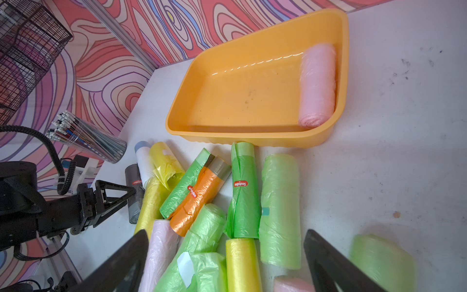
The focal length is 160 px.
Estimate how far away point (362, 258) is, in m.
0.168
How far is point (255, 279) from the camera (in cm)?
21.3
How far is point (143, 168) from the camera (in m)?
0.415
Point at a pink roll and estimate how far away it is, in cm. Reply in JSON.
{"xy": [318, 60], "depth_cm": 28.4}
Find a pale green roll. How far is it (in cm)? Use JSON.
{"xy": [203, 235], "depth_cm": 25.6}
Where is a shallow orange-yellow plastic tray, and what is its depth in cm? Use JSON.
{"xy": [237, 99], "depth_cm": 40.7}
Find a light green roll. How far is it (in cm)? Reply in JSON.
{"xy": [279, 224], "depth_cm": 21.1}
